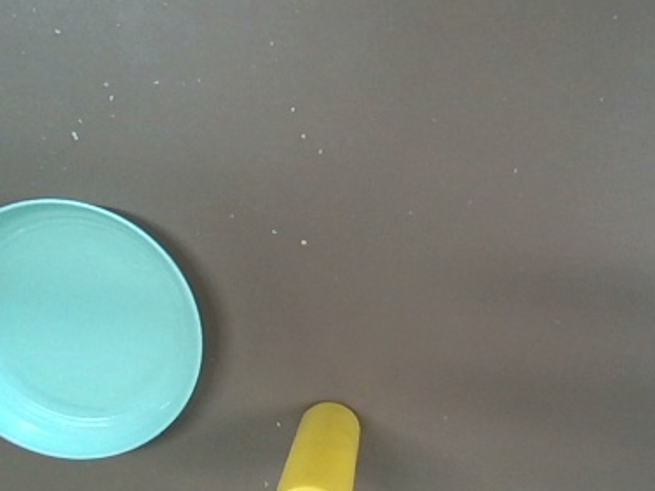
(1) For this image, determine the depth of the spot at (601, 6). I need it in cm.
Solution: 45.5
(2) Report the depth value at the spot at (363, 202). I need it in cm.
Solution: 49.8
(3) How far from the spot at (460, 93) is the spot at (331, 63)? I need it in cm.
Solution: 9.3
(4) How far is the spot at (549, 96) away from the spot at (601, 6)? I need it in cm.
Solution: 7.0
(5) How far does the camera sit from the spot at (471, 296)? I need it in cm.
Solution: 50.1
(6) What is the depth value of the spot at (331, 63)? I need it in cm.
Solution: 48.3
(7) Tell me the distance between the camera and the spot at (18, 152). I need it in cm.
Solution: 51.9
